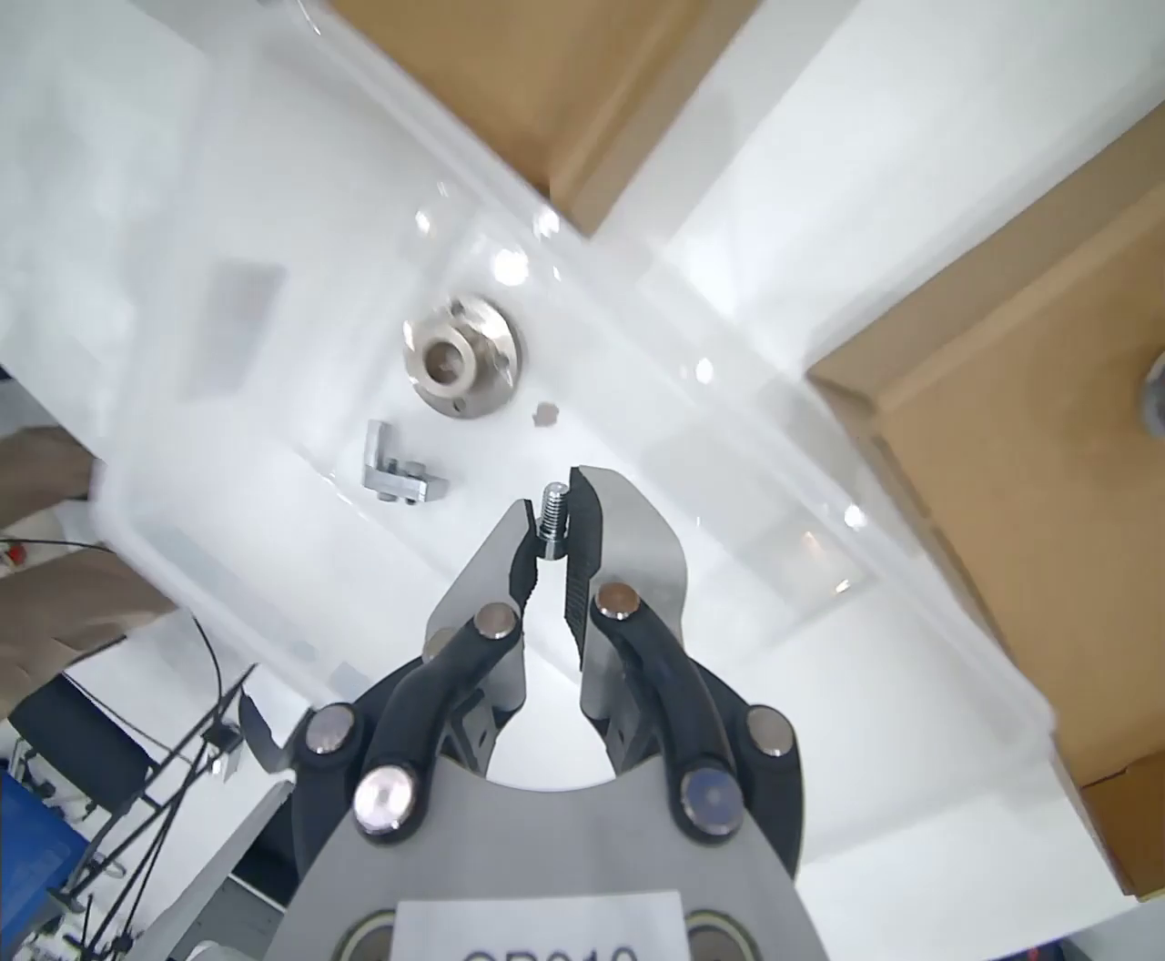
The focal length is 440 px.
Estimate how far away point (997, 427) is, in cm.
17.1
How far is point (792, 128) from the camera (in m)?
0.15
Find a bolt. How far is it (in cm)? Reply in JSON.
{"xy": [552, 539], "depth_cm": 11.8}
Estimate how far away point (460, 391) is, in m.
0.20
